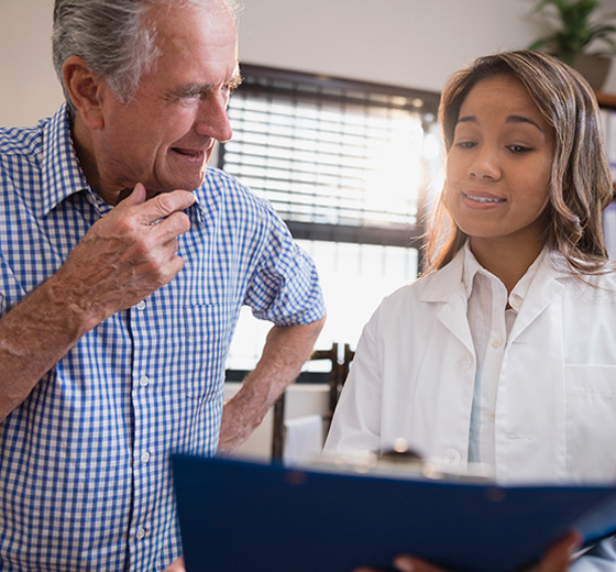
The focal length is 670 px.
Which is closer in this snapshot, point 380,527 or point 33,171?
point 380,527

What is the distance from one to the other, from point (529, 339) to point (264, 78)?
7.40 ft

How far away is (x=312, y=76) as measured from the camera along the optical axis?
3.01 meters

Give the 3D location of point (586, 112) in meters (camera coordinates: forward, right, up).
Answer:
(1.07, 0.44, 0.27)

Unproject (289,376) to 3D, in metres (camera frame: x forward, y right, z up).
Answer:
(1.44, -0.04, -0.20)

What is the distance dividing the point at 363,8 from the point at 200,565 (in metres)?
2.90

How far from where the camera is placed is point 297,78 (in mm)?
2998

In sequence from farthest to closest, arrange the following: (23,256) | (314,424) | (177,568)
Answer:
(314,424), (23,256), (177,568)

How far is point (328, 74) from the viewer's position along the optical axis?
304 cm

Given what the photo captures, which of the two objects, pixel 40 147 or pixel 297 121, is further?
pixel 297 121

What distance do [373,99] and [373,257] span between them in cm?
74

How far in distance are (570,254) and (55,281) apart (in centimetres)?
76

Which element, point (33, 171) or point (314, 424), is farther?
point (314, 424)

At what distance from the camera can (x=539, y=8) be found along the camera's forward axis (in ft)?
10.3

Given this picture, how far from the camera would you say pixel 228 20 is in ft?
3.39

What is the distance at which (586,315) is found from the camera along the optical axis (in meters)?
1.01

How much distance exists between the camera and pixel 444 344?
1082 millimetres

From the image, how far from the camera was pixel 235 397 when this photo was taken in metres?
1.37

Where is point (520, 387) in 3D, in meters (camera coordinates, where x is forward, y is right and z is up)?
(0.99, 0.31, -0.15)

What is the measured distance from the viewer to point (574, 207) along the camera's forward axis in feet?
3.50

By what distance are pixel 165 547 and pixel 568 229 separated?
0.80 m

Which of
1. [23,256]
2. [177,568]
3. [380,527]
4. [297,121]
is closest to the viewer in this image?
[380,527]

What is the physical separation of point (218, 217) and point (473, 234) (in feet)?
1.45
